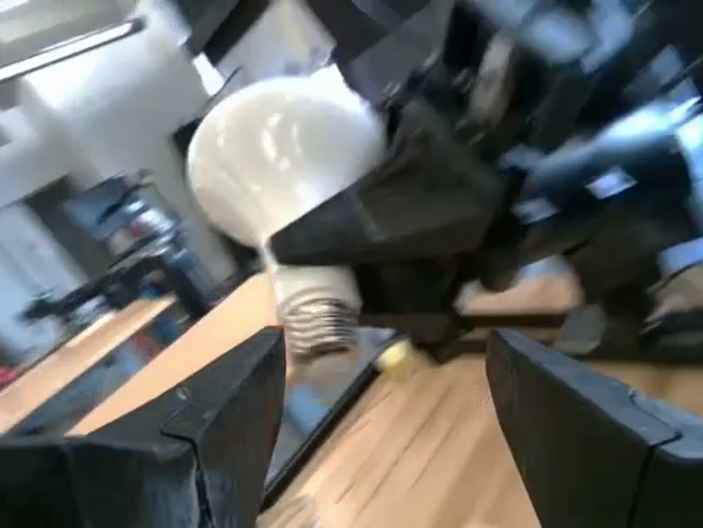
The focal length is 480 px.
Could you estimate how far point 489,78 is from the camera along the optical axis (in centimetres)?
16.5

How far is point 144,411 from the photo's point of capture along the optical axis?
0.067 m

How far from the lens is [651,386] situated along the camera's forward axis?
473mm

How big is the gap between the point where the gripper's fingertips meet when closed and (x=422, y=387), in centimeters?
57.9

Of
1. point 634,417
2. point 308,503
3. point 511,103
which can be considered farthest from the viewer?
point 308,503

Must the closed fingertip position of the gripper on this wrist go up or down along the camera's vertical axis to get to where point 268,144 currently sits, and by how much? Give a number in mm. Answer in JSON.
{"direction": "up", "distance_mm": 66}

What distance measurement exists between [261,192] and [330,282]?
1.76 inches

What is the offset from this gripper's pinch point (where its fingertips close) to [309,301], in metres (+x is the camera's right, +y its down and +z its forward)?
(-0.022, -0.007, 0.055)

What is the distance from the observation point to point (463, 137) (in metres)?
0.170

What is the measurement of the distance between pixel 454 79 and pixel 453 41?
0.013 metres

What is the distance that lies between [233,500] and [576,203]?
19.8 centimetres

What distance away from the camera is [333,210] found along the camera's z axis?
17.0 cm

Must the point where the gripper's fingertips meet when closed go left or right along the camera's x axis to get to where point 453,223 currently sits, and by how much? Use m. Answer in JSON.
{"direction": "right", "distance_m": 0.029}

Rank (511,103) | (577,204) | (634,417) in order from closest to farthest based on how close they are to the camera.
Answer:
(634,417), (511,103), (577,204)

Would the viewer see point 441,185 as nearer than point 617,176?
Yes

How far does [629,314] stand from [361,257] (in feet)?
1.467

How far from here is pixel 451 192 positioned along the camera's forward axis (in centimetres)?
17.2

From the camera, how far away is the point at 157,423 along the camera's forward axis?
2.48 inches

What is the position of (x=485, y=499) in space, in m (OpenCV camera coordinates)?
(0.131, 0.230, 0.464)

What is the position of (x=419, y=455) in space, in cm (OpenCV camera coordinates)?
(8.0, 22.5, 55.8)

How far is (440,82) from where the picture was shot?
17.6 centimetres

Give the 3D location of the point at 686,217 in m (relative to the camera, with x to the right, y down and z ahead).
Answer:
(0.168, -0.023, 0.241)

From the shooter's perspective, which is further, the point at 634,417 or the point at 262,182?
the point at 262,182

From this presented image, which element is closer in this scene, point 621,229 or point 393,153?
point 393,153

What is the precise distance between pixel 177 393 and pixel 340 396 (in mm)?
693

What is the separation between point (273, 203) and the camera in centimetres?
18.0

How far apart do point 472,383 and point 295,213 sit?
19.79 inches
